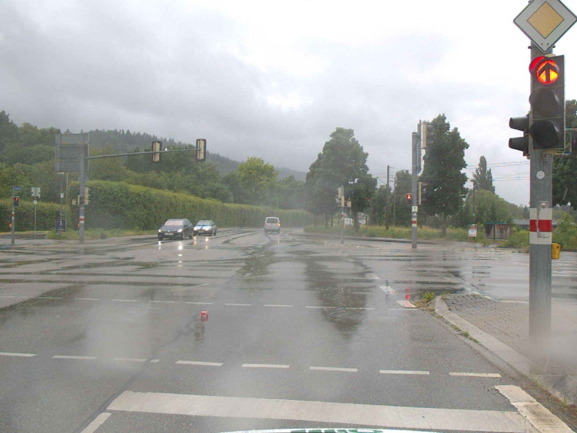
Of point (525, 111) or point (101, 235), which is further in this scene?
point (101, 235)

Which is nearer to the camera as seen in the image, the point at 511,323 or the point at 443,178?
the point at 511,323

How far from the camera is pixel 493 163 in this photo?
7729mm

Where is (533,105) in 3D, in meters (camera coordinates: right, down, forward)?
(3.28, -1.42, 7.68)

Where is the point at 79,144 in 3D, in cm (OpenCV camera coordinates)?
(-1378, -455, 3885)

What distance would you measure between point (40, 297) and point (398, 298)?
6.65 m

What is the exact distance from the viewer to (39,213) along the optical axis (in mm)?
55177

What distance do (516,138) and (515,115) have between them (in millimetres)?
308

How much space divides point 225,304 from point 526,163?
210 inches

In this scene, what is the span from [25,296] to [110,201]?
39220 mm

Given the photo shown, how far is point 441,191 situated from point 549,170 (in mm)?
8927

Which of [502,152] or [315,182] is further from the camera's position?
[315,182]

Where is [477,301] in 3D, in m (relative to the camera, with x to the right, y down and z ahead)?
(3.31, 1.42, 10.12)

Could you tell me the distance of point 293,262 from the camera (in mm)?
19743

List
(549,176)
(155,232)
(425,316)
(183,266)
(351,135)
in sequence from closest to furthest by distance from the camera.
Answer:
1. (425,316)
2. (183,266)
3. (549,176)
4. (155,232)
5. (351,135)

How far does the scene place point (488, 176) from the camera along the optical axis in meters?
7.73

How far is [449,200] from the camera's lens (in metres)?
47.8

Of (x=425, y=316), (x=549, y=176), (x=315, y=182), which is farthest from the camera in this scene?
(x=315, y=182)

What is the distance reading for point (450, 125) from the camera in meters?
45.0

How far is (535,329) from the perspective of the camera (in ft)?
24.8

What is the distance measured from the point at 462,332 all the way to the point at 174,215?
57088mm

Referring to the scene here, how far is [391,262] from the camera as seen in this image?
1978 centimetres

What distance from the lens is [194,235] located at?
45.3 metres
